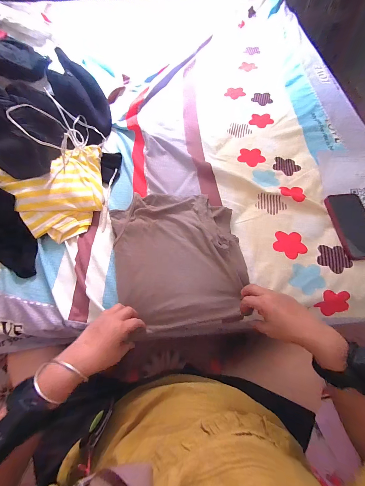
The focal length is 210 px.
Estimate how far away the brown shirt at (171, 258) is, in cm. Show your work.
Edge pixels: (168, 195), (168, 338)
True span ≈ 31.1 cm
Apparent span = 338 - 195 = 143 px
Depth = focal length × true span / apparent span = 210 × 31.1 / 143 = 45.7 cm
